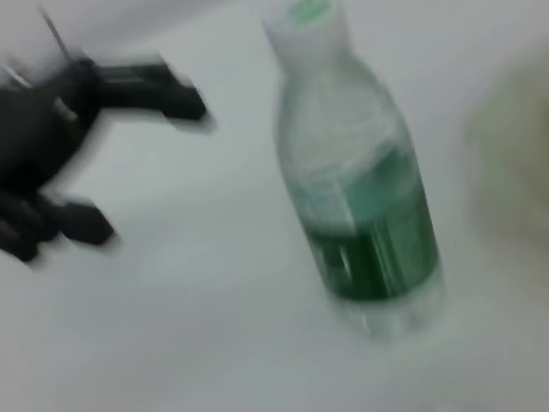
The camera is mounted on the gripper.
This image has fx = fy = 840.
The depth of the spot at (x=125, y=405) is 16.9 in.
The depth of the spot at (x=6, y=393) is 18.3 in.
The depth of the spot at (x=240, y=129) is 24.4 in.
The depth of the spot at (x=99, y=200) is 23.6 in.
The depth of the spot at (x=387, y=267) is 14.8 in.
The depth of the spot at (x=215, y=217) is 21.3 in.
